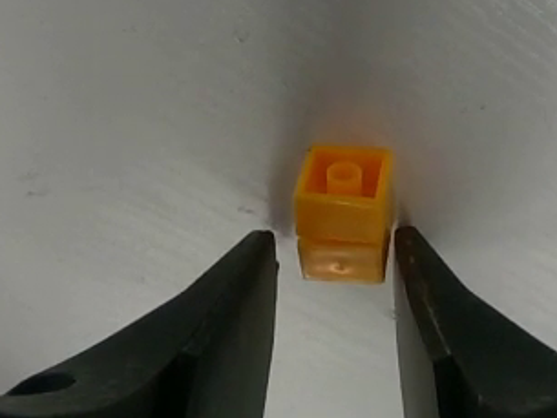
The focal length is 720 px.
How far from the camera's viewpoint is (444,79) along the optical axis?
12.2 centimetres

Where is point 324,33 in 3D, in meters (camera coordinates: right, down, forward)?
(0.008, -0.030, 0.122)

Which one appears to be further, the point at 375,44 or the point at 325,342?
the point at 325,342

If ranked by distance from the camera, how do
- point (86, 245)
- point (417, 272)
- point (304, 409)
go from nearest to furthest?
point (417, 272), point (86, 245), point (304, 409)

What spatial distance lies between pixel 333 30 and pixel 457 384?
70mm

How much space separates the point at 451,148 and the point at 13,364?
0.477 feet

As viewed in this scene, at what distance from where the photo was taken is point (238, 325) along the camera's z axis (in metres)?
0.10

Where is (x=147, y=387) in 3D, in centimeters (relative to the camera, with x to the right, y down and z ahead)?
(-1.3, 1.7, 7.3)

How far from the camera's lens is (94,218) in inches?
6.54

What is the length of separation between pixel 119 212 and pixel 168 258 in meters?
0.02

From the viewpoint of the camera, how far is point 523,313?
0.516 feet

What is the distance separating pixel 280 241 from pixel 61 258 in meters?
0.06

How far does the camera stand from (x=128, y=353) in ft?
0.29

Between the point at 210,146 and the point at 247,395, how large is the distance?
5.1cm

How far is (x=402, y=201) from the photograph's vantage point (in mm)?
143

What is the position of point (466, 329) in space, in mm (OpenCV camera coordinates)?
(24, 15, 90)

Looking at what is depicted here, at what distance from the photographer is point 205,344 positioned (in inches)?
3.52

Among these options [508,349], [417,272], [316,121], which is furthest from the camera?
[316,121]

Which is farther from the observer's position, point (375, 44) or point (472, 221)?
point (472, 221)

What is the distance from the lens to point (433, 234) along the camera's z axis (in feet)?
0.48

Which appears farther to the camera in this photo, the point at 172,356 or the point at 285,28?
the point at 285,28

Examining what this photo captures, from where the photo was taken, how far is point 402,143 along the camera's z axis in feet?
0.44
